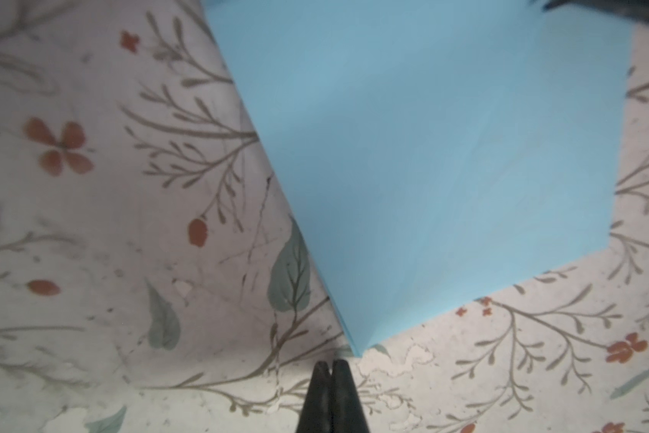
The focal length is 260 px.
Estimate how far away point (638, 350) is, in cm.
11.5
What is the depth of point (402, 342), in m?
0.10
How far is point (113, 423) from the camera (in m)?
0.10
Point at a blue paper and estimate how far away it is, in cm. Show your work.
Location: (436, 117)
Endpoints: (279, 181), (631, 26)
Apparent span = √((631 - 279)² + (181 - 26)²) = 385 px
Real span ≈ 9.7 cm
Distance from the camera = focal length · real span / apparent span = 260 · 9.7 / 385 = 6.6 cm
